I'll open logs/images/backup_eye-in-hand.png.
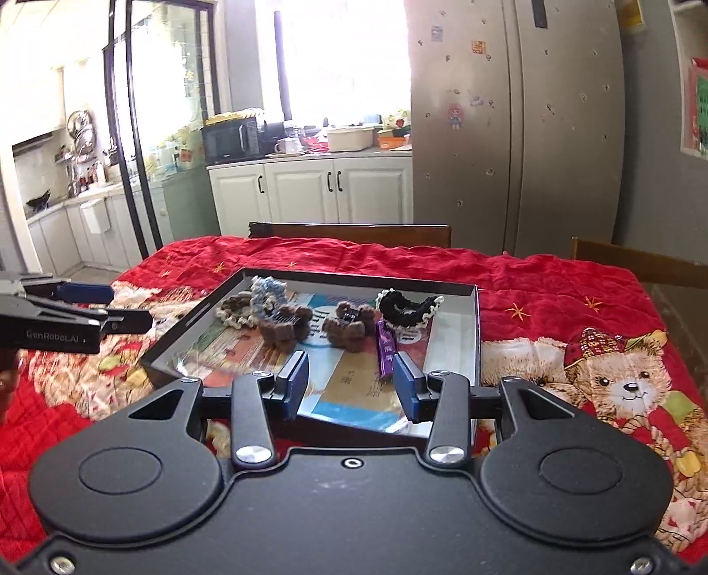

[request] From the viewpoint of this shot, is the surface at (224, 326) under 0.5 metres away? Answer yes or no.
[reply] yes
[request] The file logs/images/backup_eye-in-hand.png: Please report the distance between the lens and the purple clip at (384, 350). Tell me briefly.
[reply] The depth is 0.310 metres.
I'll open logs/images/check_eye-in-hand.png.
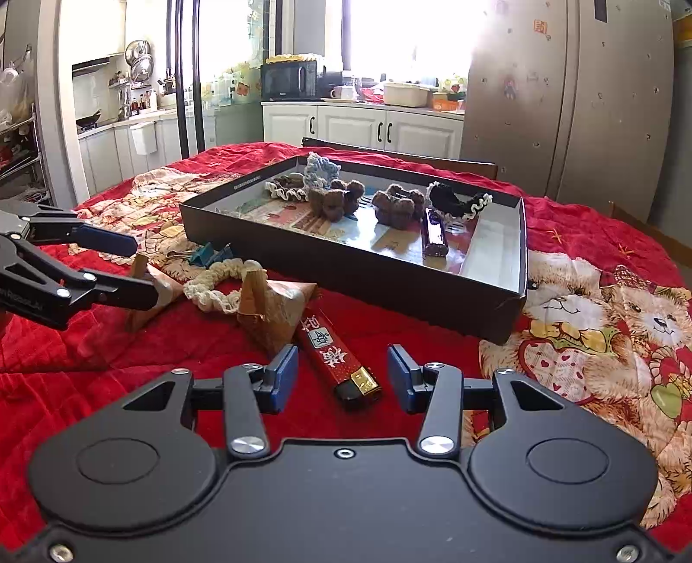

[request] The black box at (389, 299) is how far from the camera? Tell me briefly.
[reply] Roughly 0.222 metres from the viewpoint.
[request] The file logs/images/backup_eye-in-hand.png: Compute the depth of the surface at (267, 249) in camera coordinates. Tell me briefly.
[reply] About 0.600 metres from the camera.
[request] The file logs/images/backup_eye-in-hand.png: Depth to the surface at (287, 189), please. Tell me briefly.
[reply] 1.852 metres, roughly.
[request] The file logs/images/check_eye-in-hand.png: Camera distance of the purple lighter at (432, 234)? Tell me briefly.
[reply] 0.288 metres from the camera.
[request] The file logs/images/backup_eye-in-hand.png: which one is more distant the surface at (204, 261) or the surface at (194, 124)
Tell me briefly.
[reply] Looks like the surface at (194, 124).
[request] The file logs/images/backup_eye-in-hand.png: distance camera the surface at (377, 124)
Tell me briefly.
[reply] Depth: 1.777 metres.
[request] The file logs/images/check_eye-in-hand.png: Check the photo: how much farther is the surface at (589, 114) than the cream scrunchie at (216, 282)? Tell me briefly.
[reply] The surface at (589, 114) sits 0.611 metres further back.
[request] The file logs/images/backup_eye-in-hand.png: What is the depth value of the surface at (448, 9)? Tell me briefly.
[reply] 0.891 metres from the camera.
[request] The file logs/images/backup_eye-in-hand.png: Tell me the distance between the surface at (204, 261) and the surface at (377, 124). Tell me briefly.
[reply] Roughly 1.547 metres in a straight line.
